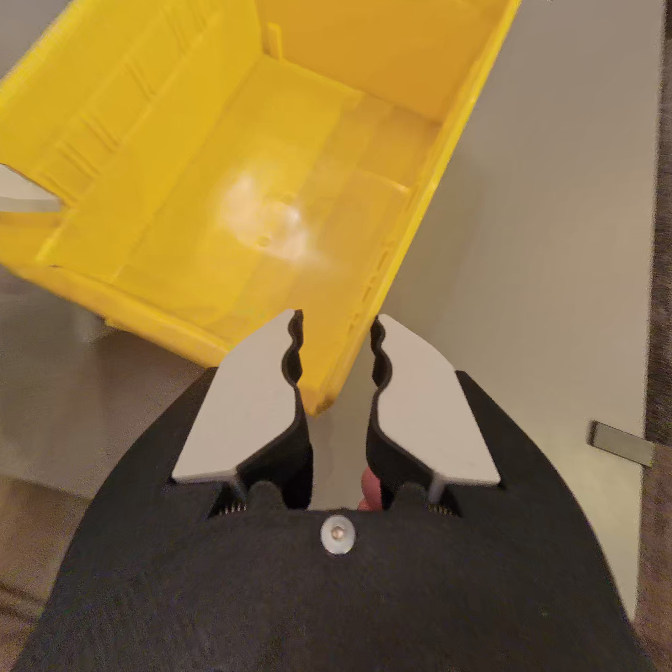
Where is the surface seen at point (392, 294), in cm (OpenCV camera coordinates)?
(4.6, -3.4, 23.3)

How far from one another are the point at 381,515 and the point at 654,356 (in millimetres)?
1364

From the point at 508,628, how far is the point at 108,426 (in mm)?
254

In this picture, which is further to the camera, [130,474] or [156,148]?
[156,148]

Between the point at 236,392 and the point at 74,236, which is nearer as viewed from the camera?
the point at 236,392

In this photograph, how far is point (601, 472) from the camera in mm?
208

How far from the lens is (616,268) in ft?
0.792

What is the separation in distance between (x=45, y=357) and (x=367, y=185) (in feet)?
0.948

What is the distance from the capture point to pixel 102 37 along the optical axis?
159 millimetres

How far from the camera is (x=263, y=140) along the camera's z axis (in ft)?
0.836

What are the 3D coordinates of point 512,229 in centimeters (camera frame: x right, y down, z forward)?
(15.2, -9.2, 24.7)

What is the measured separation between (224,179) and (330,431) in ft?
0.739

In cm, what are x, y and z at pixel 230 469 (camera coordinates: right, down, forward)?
(-2.3, 2.9, 6.3)

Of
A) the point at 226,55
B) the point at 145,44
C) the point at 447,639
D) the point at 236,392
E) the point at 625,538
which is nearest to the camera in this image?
the point at 447,639

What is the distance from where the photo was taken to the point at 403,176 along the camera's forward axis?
25.3cm

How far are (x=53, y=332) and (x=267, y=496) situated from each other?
0.263 m

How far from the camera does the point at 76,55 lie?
5.98 inches

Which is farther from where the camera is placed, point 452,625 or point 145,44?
point 145,44

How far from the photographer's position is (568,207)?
0.252 metres

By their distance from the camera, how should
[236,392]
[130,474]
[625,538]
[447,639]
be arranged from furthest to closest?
[625,538]
[236,392]
[130,474]
[447,639]

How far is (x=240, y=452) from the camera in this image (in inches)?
2.61

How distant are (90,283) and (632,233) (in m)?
0.409

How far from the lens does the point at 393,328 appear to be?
4.45 inches
